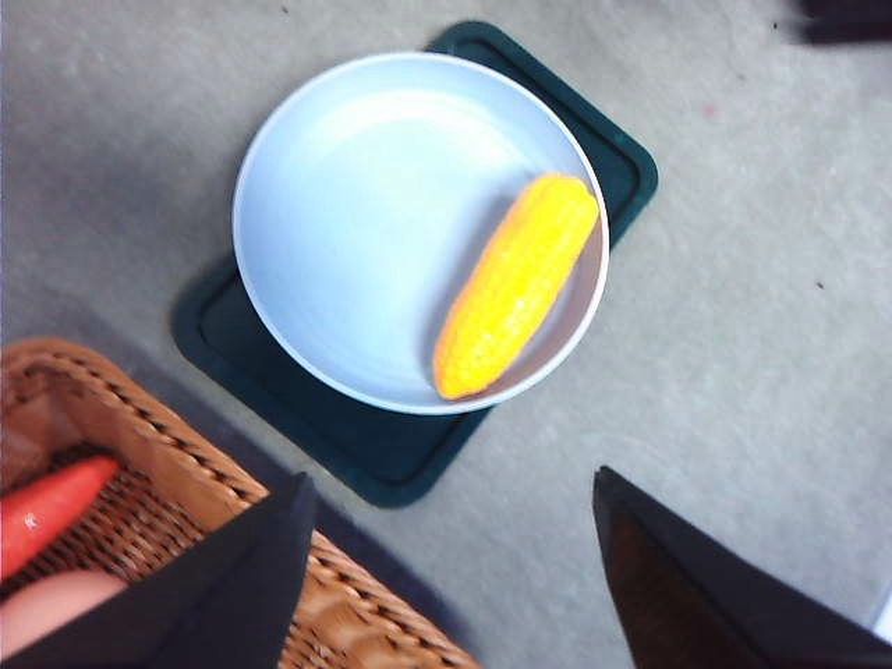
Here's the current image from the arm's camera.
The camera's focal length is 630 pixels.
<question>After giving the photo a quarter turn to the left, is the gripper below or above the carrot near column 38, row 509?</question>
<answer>above</answer>
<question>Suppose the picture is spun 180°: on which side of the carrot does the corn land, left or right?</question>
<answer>left</answer>
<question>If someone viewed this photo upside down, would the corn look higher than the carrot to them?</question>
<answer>no</answer>
